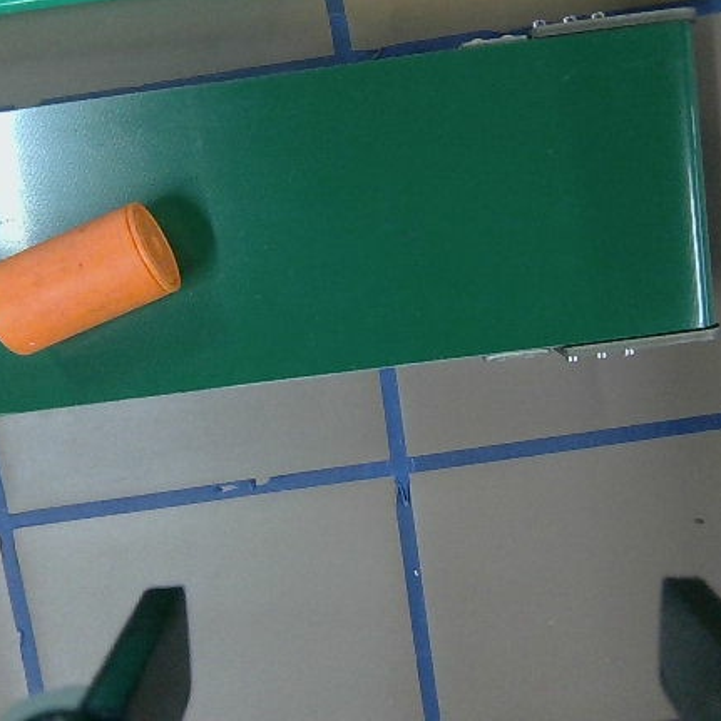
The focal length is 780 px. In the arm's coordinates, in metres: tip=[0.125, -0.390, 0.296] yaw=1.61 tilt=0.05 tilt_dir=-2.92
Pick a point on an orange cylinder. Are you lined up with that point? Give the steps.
Orange cylinder: at (107, 268)
Where the gripper would land: (388, 384)
Offset right in the picture ≈ -0.130 m
Offset up in the picture ≈ 0.072 m
Picture right, in the arm's axes = (cos(yaw), sin(yaw)) = (cos(1.61), sin(1.61)) = (-0.039, 0.999)
Picture up, in the arm's axes = (-sin(yaw), cos(yaw)) = (-0.999, -0.039)
Move = offset right · picture right + offset up · picture up = -0.130 · (-0.039, 0.999) + 0.072 · (-0.999, -0.039) = (-0.067, -0.133) m
New position = tip + move = (0.125, -0.390) + (-0.067, -0.133) = (0.058, -0.523) m
Distance to move = √((-0.067)² + (-0.133)²) = 0.149 m
Lined up (within 0.02 m)? 0.149 ≥ 0.02, so no
